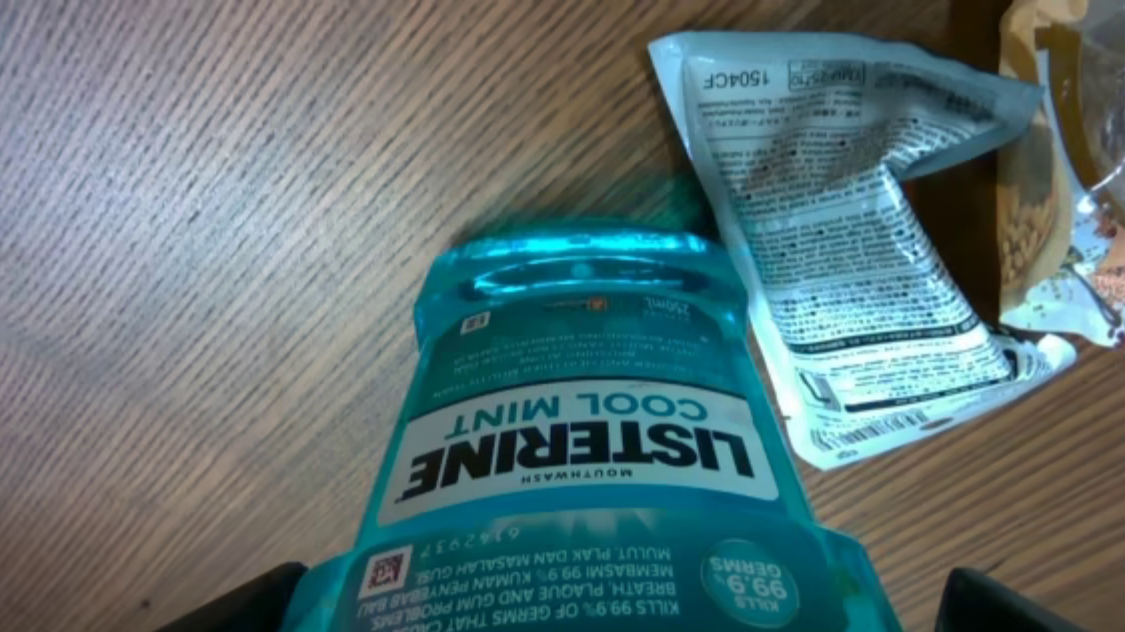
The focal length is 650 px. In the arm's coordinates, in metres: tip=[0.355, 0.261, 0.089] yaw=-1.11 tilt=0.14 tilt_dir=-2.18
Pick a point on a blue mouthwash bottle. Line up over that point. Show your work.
Blue mouthwash bottle: pixel (597, 573)
Where the gripper would land: (605, 294)
Gap right in the picture ≈ -0.004 m
Gap up in the picture ≈ 0.025 m, ignoring height (the point only appears below the landing spot because of the viewpoint)
Picture right, in the arm's axes = (cos(yaw), sin(yaw)) = (cos(-1.11), sin(-1.11)) = (0.445, -0.896)
Picture up, in the arm's axes = (-sin(yaw), cos(yaw)) = (0.896, 0.445)
Move = gap right * picture right + gap up * picture up = -0.004 * (0.445, -0.896) + 0.025 * (0.896, 0.445) = (0.021, 0.015) m
Target = tip + move = (0.355, 0.261) + (0.021, 0.015) = (0.376, 0.276) m
Distance to move = sqrt(0.021^2 + 0.015^2) = 0.026 m
Lined up to begin with (within 0.02 m)? 0.026 >= 0.02, so no
